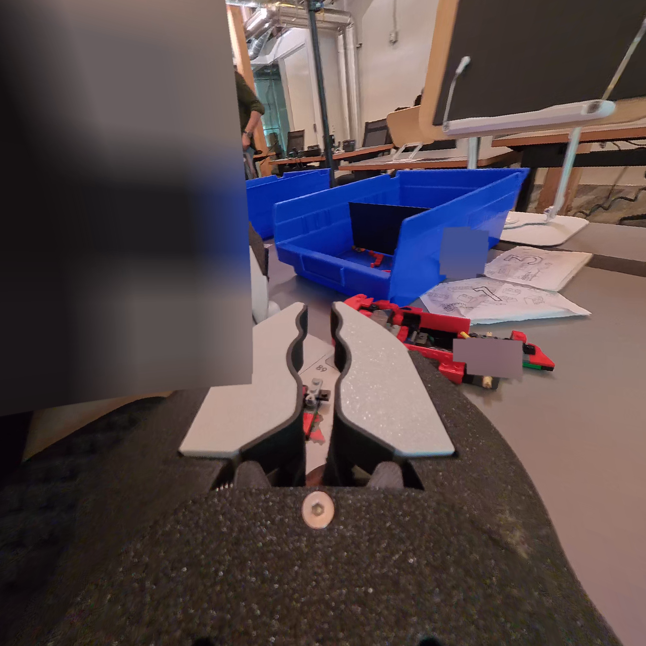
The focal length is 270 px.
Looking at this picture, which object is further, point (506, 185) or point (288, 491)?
point (506, 185)

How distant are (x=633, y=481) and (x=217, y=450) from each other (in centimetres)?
20.9

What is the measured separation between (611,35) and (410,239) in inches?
14.20

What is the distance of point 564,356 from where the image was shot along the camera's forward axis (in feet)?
0.718

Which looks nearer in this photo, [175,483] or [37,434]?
[175,483]

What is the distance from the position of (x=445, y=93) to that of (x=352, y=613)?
636 millimetres

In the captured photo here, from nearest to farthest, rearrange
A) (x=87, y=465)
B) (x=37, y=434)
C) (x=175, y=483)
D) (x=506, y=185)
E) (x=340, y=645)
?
(x=340, y=645)
(x=175, y=483)
(x=87, y=465)
(x=37, y=434)
(x=506, y=185)

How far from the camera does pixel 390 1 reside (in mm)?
3971

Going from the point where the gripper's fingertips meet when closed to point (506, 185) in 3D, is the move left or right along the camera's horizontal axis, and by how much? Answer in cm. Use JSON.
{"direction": "right", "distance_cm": 23.4}

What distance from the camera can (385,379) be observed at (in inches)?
3.24

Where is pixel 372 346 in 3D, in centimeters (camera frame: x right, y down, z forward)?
(1.8, 0.8, 9.5)

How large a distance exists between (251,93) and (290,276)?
101.27 inches

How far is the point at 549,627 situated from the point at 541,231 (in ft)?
1.799

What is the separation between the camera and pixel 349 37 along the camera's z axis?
15.196ft

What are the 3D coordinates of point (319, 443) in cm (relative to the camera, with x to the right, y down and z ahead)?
(-0.2, 8.0, 18.0)

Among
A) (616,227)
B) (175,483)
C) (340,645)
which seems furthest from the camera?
(616,227)

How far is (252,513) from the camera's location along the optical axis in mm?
49

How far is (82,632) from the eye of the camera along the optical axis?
0.123 ft

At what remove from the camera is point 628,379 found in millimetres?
194

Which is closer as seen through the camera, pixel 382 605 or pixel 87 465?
pixel 382 605

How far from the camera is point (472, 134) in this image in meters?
0.444

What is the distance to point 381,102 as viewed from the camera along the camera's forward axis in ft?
15.438

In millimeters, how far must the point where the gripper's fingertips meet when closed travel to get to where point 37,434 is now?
257

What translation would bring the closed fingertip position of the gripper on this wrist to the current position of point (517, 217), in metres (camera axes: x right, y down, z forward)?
(0.360, -0.185, 0.355)

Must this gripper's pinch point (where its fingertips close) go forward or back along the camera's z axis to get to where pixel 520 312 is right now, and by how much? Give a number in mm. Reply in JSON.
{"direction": "forward", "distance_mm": 115}

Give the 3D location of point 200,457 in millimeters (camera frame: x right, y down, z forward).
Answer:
(-28, 31, 63)

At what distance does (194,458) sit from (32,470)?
0.643 ft
